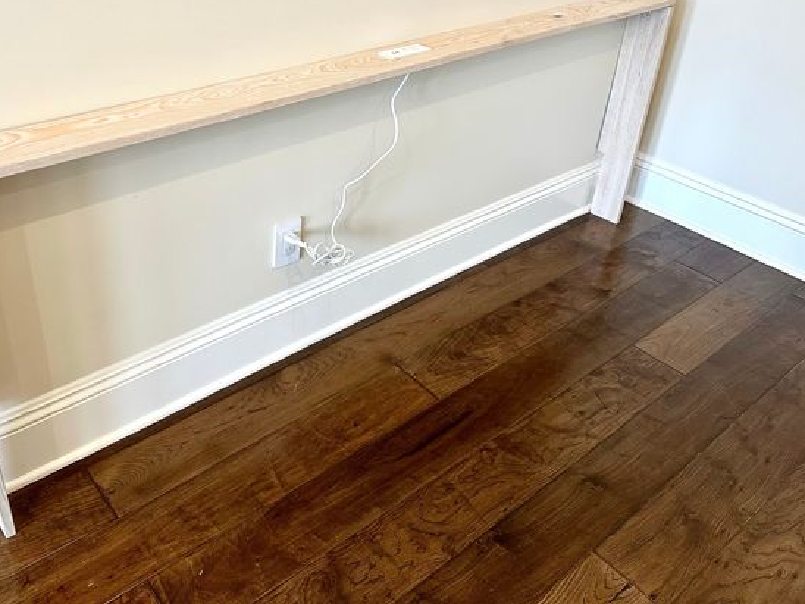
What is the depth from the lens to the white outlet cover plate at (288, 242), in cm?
172.7
